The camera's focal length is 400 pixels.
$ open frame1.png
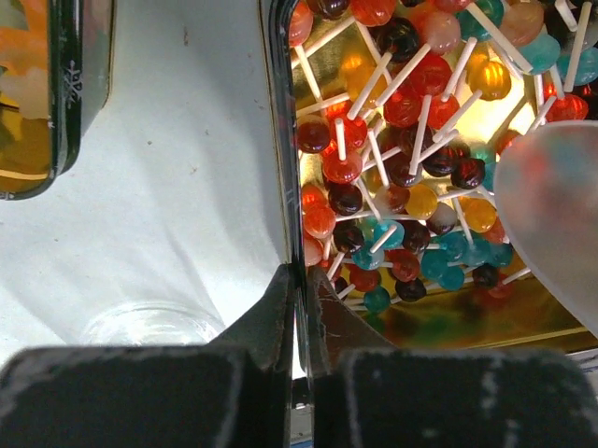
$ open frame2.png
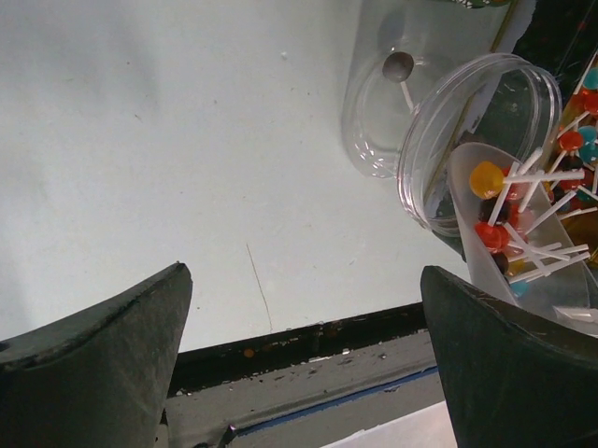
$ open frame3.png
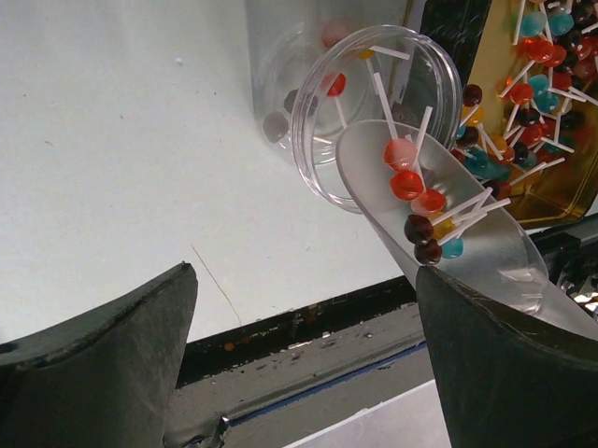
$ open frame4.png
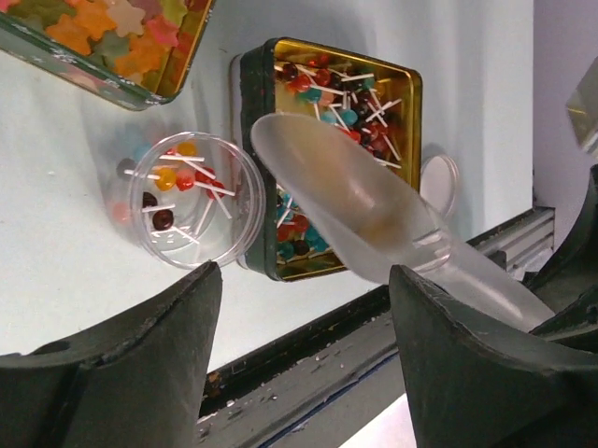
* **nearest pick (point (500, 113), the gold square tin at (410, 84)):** gold square tin at (410, 84)
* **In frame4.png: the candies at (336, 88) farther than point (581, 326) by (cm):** 16.3
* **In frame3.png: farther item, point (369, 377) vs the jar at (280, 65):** point (369, 377)
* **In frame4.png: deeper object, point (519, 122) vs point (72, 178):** point (519, 122)
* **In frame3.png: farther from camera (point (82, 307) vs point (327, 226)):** point (327, 226)
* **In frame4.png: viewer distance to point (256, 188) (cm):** 28.1
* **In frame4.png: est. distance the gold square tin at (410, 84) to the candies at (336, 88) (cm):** 7.7
